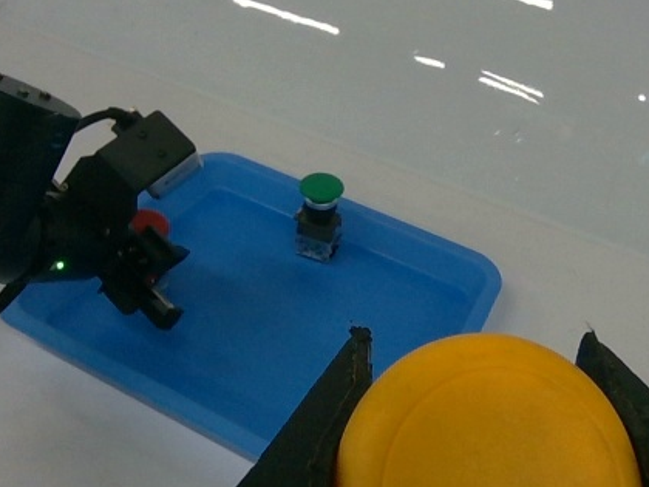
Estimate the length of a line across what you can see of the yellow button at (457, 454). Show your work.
Actual span ~ 3.5 cm
Endpoints: (339, 454), (632, 454)
Apparent span = 632 - 339 = 293 px
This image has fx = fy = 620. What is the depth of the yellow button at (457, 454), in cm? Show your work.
Distance = focal length * actual span / apparent span = 620 * 3.5 / 293 = 7.4 cm
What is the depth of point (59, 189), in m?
0.381
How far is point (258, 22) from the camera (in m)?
0.750
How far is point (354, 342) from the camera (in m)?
0.093
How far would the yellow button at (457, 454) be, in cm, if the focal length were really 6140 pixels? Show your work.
Distance = focal length * actual span / apparent span = 6140 * 3.5 / 293 = 73.3 cm
